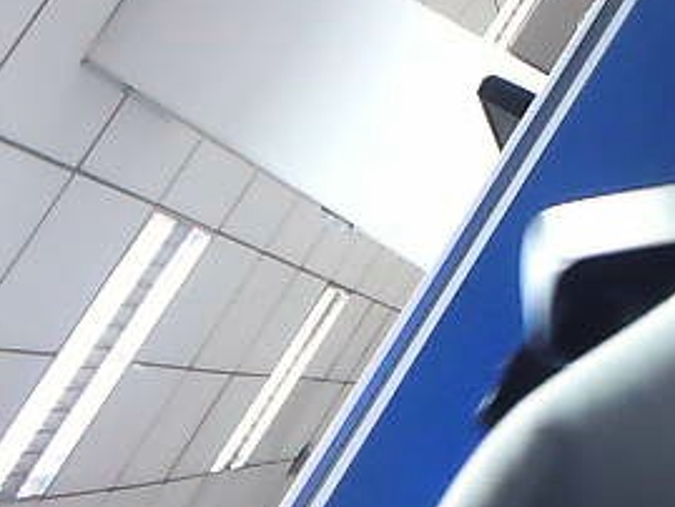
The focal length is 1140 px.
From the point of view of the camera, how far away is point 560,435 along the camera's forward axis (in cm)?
14.6

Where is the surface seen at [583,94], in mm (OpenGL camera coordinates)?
(133, 87, -608)

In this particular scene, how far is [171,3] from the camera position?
2669 mm

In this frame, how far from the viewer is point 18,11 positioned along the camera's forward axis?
2.367 m

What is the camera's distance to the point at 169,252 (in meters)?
3.279

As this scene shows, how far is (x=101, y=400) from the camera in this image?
10.872ft

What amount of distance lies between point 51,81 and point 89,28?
0.140 metres

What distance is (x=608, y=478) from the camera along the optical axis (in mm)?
145

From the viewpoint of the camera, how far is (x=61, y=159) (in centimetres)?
270.7

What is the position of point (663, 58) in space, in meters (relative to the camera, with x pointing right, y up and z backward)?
(0.177, 0.106, -0.602)

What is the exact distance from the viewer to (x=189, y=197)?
322.4 cm

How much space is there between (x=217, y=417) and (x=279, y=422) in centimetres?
51.8

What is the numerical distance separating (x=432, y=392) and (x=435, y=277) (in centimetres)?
6.1

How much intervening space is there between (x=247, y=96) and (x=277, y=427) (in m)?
2.194

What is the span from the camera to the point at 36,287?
2851 millimetres

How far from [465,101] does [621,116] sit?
75.95 inches

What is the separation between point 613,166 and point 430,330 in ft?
0.431

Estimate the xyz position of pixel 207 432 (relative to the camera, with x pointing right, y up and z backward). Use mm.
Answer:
(-428, -602, -4045)
